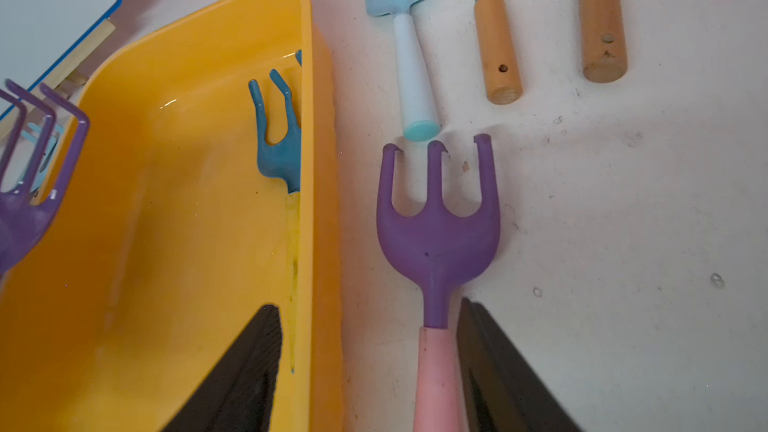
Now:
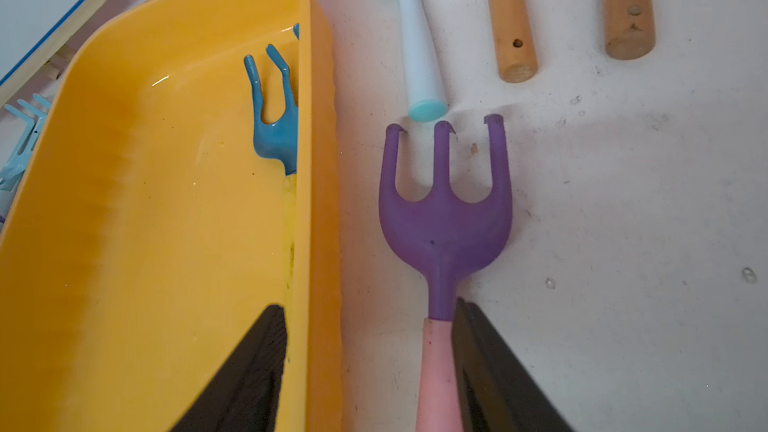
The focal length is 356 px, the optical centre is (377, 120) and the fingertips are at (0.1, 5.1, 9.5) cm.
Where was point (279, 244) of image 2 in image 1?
[282, 259]
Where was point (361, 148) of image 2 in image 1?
[359, 167]
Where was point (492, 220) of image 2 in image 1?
[482, 233]
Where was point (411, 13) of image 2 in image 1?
[405, 40]
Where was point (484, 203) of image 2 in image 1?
[474, 217]
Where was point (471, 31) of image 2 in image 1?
[461, 56]
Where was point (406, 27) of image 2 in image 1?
[401, 53]
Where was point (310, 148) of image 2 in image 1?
[312, 167]
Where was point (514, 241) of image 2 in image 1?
[502, 253]
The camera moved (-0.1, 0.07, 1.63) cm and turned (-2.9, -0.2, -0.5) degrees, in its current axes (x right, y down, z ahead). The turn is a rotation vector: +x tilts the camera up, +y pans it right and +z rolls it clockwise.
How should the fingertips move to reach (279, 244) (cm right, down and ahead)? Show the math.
Match in image 1: (282, 259)
Lens distortion: small
Without the rotation = (282, 259) rotated by (2.9, 0.2, 0.5) degrees = (284, 238)
Disparity in y = 238 - 244 = -6 px, too small to triangulate
Estimated depth ≈ 24.0 cm
Right of the camera ≈ -6.6 cm
Down from the camera ≈ 7.8 cm
Offset = (right, down, depth) - fingertips = (-6.6, 7.8, 24.0) - (0.1, 5.1, 9.5) = (-6.7, 2.7, 14.5) cm
Between the fingers? no
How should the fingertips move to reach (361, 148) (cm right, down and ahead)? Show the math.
Match in image 1: (359, 167)
Lens distortion: small
Without the rotation = (359, 167) rotated by (2.9, 0.2, 0.5) degrees = (360, 149)
Disparity in x = 360 - 361 = -1 px, too small to triangulate
Estimated depth ≈ 25.0 cm
Right of the camera ≈ -1.1 cm
Down from the camera ≈ 1.8 cm
Offset = (right, down, depth) - fingertips = (-1.1, 1.8, 25.0) - (0.1, 5.1, 9.5) = (-1.2, -3.3, 15.5) cm
Between the fingers? no
